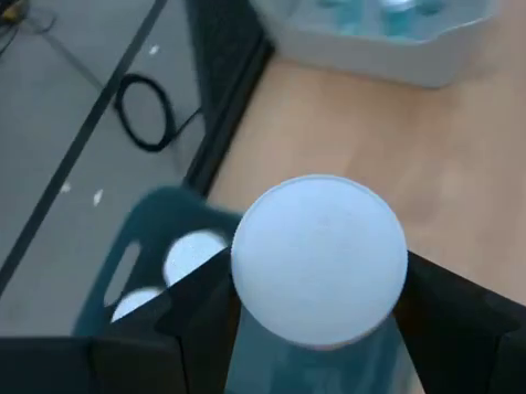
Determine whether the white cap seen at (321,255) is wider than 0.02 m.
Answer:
Yes
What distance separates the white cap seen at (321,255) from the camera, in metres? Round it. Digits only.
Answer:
0.09
